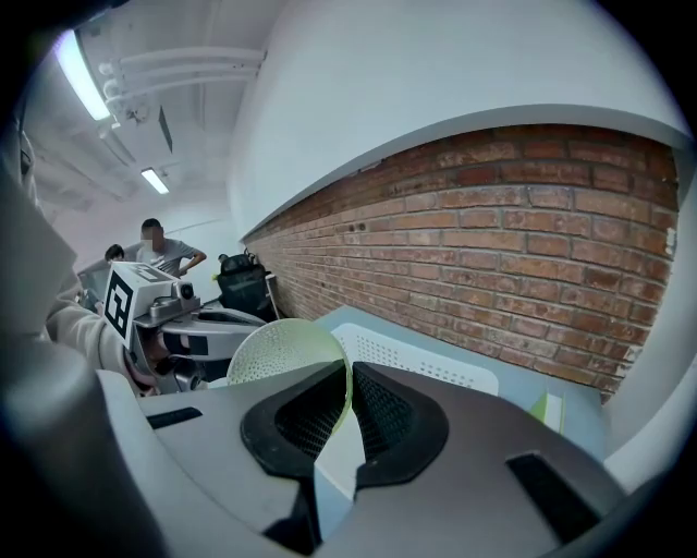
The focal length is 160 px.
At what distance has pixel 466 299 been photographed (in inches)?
18.26

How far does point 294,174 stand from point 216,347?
0.879 m

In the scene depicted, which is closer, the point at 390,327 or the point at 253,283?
the point at 390,327

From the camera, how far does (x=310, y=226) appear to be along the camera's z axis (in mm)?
1047

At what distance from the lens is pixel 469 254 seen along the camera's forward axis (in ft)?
1.378

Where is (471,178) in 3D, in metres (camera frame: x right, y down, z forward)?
(0.332, -0.282, 0.344)

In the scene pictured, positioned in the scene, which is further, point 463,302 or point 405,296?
point 405,296

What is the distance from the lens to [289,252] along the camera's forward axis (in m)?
1.487

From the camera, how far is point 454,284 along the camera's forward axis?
485 mm

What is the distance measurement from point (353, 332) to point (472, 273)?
39.5 cm

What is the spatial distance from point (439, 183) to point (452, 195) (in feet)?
0.181

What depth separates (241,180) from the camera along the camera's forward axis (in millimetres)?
1739

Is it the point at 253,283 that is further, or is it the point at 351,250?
the point at 253,283

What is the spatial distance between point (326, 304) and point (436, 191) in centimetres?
102.0

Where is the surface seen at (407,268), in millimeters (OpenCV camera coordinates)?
(223, -49, 607)

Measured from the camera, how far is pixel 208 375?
132 millimetres

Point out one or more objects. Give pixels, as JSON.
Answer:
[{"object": "pale green dotted plastic cup", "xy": [286, 350]}]

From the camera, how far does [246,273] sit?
1.458m
